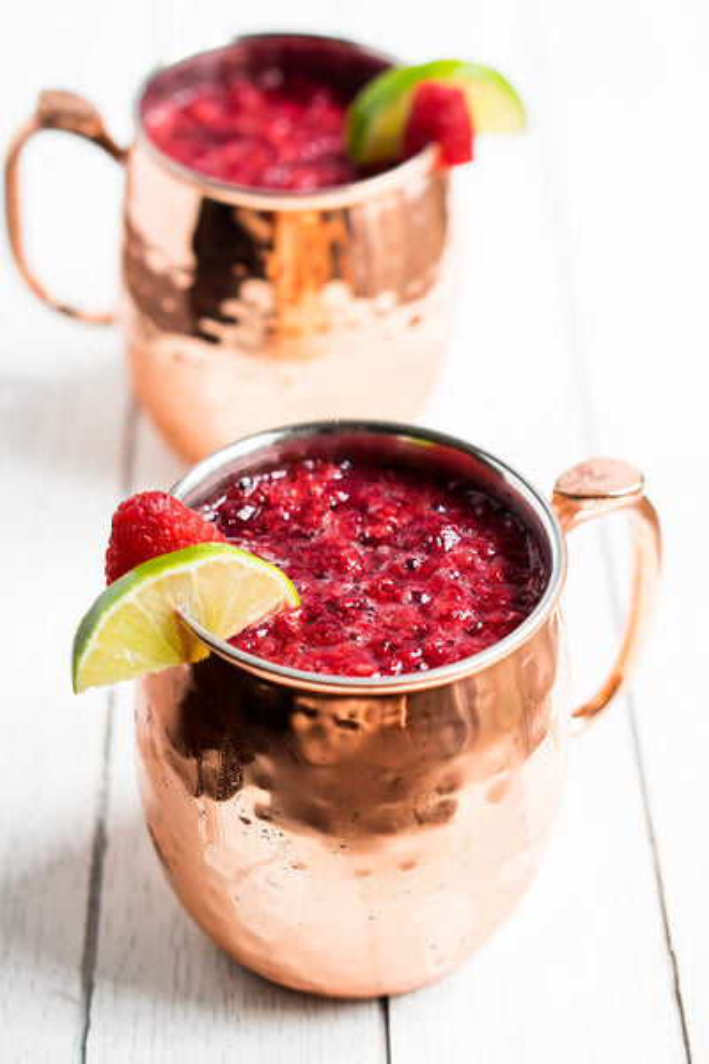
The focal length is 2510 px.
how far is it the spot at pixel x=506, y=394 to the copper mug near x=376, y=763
about 27.9 cm
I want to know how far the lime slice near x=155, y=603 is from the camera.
about 49.7 cm
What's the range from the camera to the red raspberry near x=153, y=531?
about 50.7 cm
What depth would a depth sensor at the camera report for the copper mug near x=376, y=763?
about 49.7 cm
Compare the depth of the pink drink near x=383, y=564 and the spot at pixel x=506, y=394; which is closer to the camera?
the pink drink near x=383, y=564
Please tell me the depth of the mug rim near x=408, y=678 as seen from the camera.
about 48.7 cm
